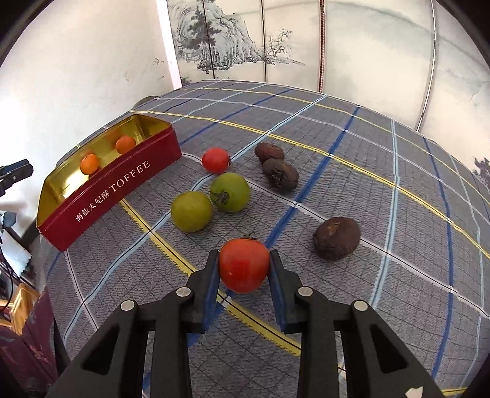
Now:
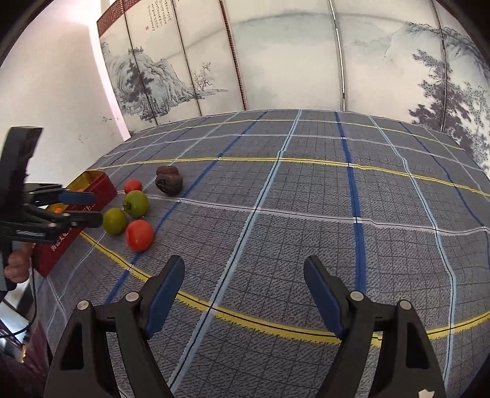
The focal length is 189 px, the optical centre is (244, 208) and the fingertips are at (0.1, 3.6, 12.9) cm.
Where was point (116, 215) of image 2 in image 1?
[198, 206]
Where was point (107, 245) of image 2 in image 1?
[174, 244]
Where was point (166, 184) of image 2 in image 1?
[284, 179]
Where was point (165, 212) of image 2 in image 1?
[276, 219]
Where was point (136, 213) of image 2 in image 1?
[229, 208]
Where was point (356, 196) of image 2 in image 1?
[452, 262]
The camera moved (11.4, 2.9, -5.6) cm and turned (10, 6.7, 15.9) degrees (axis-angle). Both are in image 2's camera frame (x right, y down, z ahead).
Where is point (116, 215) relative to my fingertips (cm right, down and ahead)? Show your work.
In image 1: (198, 206)
Lens distortion: too large to triangulate
Depth: about 20.0 cm
Right of the camera: about -16.2 cm
Down from the camera: about 1.0 cm
From the fingertips = (right, down, depth) - fingertips = (-16.2, 1.0, 20.0) - (0.1, 3.6, 12.9) = (-16.3, -2.6, 7.1) cm
Between the fingers? no
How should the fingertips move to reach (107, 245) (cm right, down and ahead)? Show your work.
In image 1: (174, 244)
Lens distortion: too large to triangulate
Depth: about 19.8 cm
Right of the camera: about -18.0 cm
Down from the camera: about 5.0 cm
From the fingertips = (right, down, depth) - fingertips = (-18.0, 5.0, 19.8) - (0.1, 3.6, 12.9) = (-18.1, 1.4, 6.9) cm
Between the fingers? no
